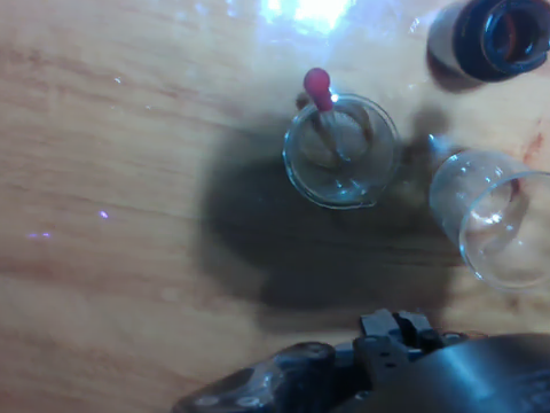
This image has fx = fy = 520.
Estimate how far from the lens the wooden table at pixel (65, 230) is. Measure in millimeters.
428

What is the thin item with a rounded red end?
A dropper

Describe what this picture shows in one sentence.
A dark gripper reaches over a wood-grain surface holding two clear containers, one with a red-bulbed dropper in it, and a dark open bottle.

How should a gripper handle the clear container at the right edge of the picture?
Grip it gently and keep it steady, since it looks like glass and could break.

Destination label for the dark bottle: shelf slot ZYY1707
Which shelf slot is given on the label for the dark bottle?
The dark bottle should go in shelf slot ZYY1707.

